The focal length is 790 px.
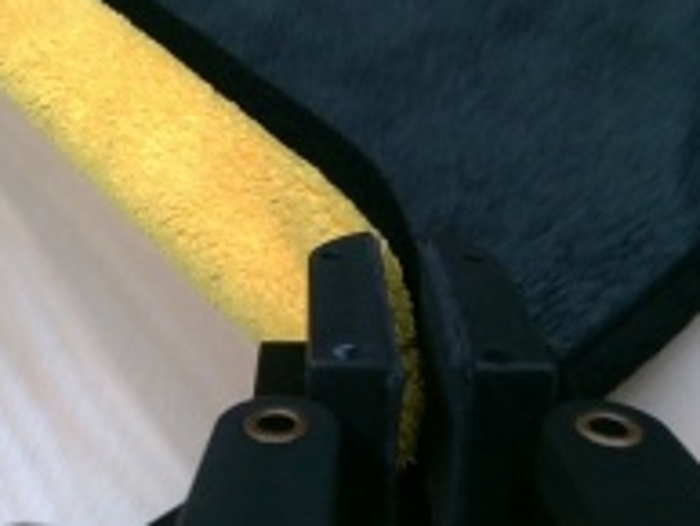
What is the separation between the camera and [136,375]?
0.528ft

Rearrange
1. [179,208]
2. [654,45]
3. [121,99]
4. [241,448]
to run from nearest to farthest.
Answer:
[241,448] → [179,208] → [121,99] → [654,45]

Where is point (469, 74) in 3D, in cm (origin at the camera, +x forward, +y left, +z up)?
(19.6, -3.0, 4.7)

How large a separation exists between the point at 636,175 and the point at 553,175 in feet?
0.058

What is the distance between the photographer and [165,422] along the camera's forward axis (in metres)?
0.155

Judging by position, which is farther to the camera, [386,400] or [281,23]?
[281,23]

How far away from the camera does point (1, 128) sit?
0.203 meters

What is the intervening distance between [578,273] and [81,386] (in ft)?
0.341

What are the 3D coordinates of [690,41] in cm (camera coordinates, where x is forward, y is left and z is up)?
(19.5, -8.4, 5.5)

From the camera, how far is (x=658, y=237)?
0.165 m

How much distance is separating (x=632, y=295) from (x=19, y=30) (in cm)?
14.1

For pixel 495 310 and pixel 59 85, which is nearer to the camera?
pixel 495 310

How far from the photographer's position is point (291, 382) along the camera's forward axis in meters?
0.085

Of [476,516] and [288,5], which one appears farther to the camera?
[288,5]

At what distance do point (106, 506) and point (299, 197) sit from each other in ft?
0.227

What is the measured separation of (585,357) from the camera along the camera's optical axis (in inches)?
5.65

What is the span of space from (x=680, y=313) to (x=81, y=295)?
123 millimetres

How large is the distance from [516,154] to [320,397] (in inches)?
4.74

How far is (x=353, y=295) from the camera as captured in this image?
0.086 m

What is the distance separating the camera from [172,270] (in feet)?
0.571

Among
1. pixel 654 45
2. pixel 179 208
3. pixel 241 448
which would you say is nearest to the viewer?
pixel 241 448

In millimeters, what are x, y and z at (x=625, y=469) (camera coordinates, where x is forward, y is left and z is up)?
(66, -22, -17)

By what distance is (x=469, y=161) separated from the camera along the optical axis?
181 millimetres
